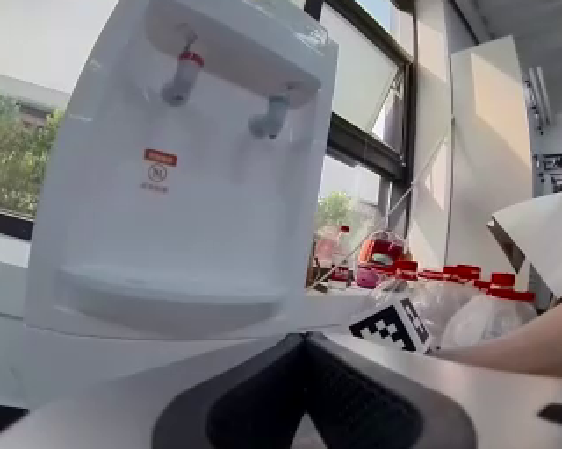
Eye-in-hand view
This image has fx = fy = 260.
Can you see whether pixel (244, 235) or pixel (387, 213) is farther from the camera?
pixel (387, 213)
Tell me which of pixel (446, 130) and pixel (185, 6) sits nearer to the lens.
pixel (185, 6)
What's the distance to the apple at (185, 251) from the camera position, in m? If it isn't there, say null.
null
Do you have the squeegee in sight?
no
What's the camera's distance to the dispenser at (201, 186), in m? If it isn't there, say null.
0.29 meters
